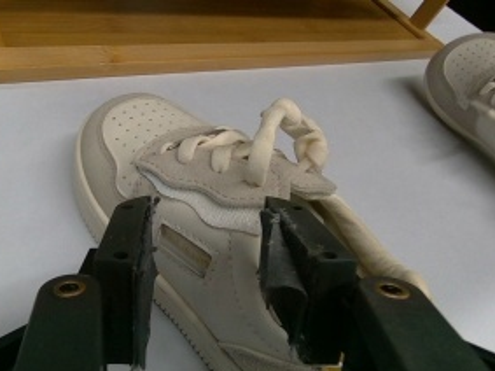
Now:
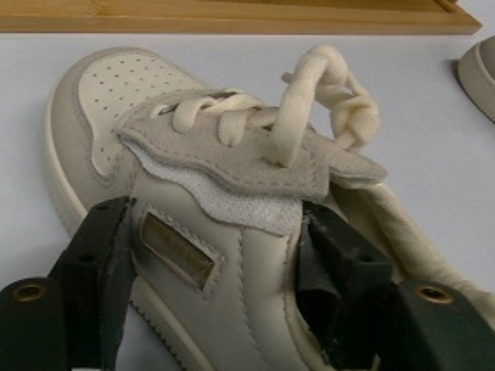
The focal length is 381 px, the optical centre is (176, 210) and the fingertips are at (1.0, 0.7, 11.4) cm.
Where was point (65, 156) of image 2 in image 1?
[94, 183]
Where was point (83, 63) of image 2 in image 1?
[103, 109]
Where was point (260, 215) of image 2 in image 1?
[243, 222]
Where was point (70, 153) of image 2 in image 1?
[98, 180]
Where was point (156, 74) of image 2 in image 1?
[162, 115]
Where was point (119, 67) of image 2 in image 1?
[133, 111]
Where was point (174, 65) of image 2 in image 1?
[175, 106]
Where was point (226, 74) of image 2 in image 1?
[220, 106]
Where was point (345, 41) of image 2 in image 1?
[325, 70]
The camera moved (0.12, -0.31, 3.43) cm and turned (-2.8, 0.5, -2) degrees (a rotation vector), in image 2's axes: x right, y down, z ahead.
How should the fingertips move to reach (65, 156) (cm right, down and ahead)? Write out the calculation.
Same point in image 1: (94, 183)
Lens distortion: small
Corrected for the turn = (94, 183) rotated by (2.8, -0.5, 2) degrees = (91, 161)
Parallax in x = 91 − 65 = 26 px
Pixels from centre = 91 − 176 = -85 px
Depth = (focal length × move right − pixels from centre × move ahead) / parallax = (381 × 0.12 − (-85) × 3.43) / 26 = (45.72 − (-291.55)) / 26 = 337.27 / 26 = 13.0 cm
Right of the camera = (x − centre x) × depth / focal length = (65 − 176) × 13.0 / 381 = -3.8 cm
Down from the camera = (y − centre y) × depth / focal length = (156 − 210) × 13.0 / 381 = -1.8 cm
From the fingertips = (right, down, depth) − fingertips = (-3.8, -1.8, 13.0) − (1.0, 0.7, 11.4) = (-4.8, -2.5, 1.6) cm
Between the fingers? no
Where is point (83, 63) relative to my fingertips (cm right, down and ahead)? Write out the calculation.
Same point in image 1: (103, 109)
Lens distortion: small
Corrected for the turn = (103, 109) rotated by (2.8, -0.5, 2) degrees = (102, 86)
Parallax in y = 86 − 63 = 23 px
Pixels from centre = 86 − 210 = -124 px
Depth = (focal length × move down − pixels from centre × move ahead) / parallax = (381 × (-0.31) − (-124) × 3.43) / 23 = (-118.11 − (-425.32)) / 23 = 307.21 / 23 = 13.4 cm
Right of the camera = (x − centre x) × depth / focal length = (83 − 176) × 13.4 / 381 = -3.3 cm
Down from the camera = (y − centre y) × depth / focal length = (63 − 210) × 13.4 / 381 = -5.2 cm
From the fingertips = (right, down, depth) − fingertips = (-3.3, -5.2, 13.4) − (1.0, 0.7, 11.4) = (-4.3, -5.9, 2.0) cm
Between the fingers? no
